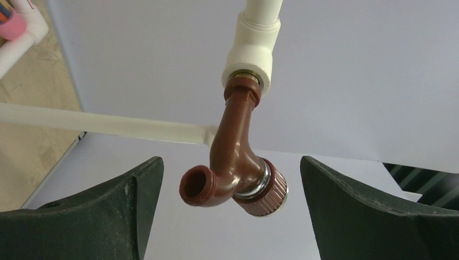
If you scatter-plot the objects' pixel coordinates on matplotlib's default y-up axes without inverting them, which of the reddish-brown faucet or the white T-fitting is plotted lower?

The white T-fitting.

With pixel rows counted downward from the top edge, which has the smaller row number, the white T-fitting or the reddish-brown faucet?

The white T-fitting.

